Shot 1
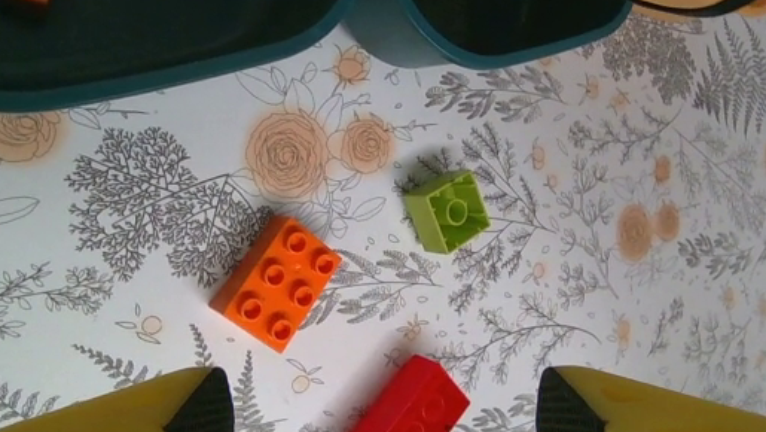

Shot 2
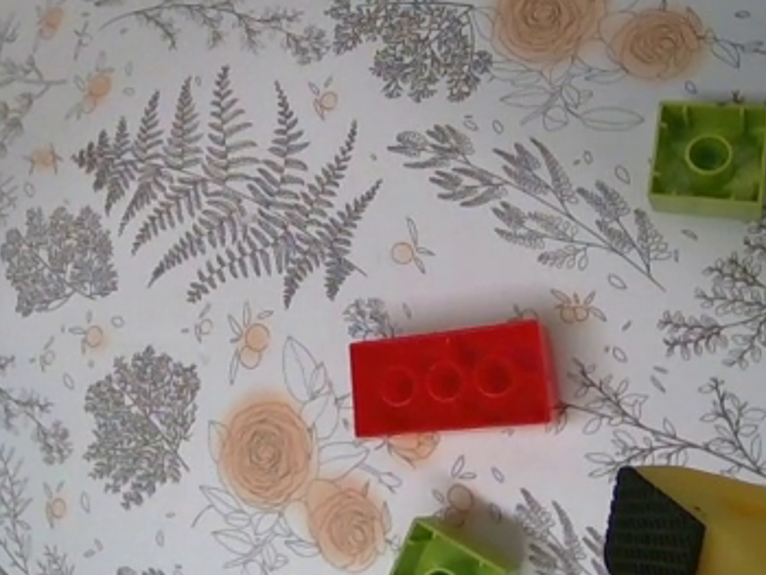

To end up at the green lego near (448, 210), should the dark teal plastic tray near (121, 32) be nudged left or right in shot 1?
right
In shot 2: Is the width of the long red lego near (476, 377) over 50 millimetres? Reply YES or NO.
NO.
